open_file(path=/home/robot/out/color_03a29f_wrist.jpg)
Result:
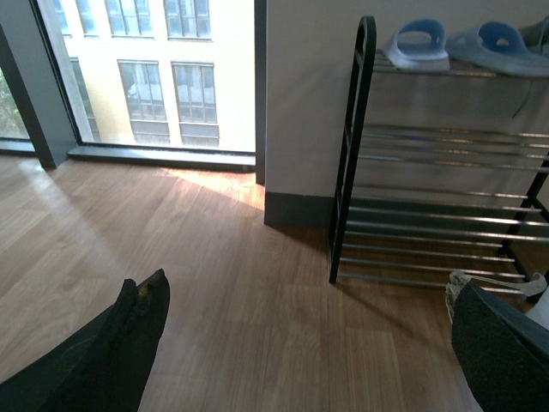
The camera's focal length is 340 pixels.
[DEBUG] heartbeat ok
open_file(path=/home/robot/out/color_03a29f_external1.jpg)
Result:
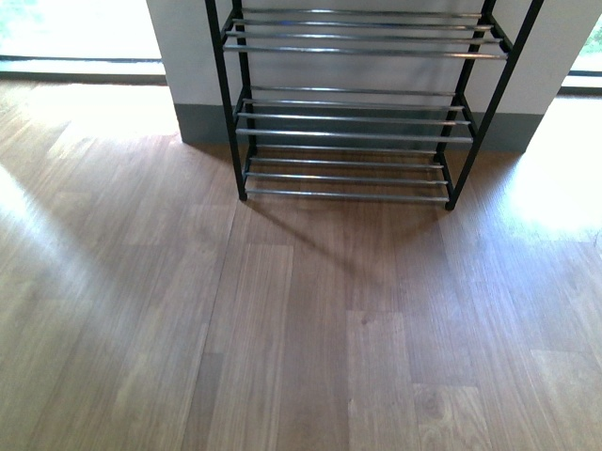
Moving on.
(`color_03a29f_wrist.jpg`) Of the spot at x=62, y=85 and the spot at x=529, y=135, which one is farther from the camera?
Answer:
The spot at x=62, y=85.
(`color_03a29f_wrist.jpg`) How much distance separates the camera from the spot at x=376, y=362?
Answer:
630 mm.
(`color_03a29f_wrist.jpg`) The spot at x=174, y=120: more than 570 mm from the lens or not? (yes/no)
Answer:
Yes.
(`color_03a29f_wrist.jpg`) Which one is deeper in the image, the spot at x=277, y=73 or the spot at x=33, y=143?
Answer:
The spot at x=33, y=143.
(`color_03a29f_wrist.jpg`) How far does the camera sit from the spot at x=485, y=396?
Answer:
80 mm.
